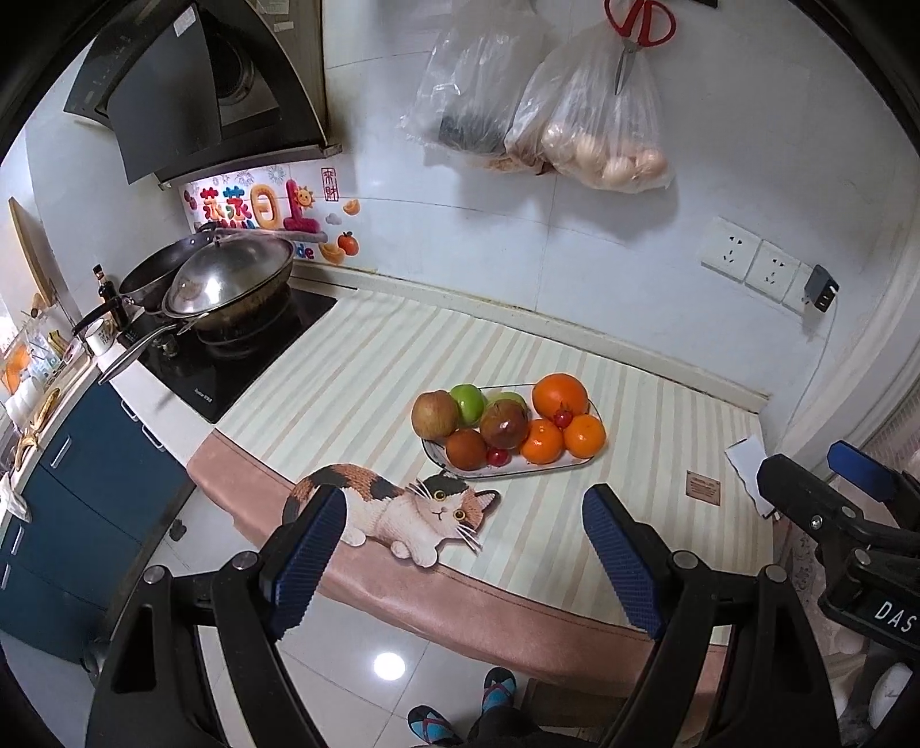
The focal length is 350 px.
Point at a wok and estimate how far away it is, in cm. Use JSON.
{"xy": [231, 281], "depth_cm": 54.0}
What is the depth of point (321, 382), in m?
0.609
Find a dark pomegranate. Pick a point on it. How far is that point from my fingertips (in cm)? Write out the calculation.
Where the fingertips would meet: pixel (461, 482), depth ≈ 13.1 cm
Dark pomegranate: pixel (503, 424), depth ≈ 44.7 cm
Ahead = object depth - fingertip depth = 44.7 - 13.1 = 31.6 cm
Right of the fingertips ≈ 5.2 cm
Down from the fingertips ≈ 0.9 cm
Straight-line distance = √(ahead² + right² + down²) = √(31.6² + 5.2² + 0.9²) = 32.0 cm
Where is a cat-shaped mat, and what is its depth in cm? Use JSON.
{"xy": [401, 511], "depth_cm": 45.5}
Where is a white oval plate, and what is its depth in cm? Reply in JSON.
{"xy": [569, 461], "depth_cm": 49.1}
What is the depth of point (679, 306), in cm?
53.8
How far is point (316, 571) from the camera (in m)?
0.085
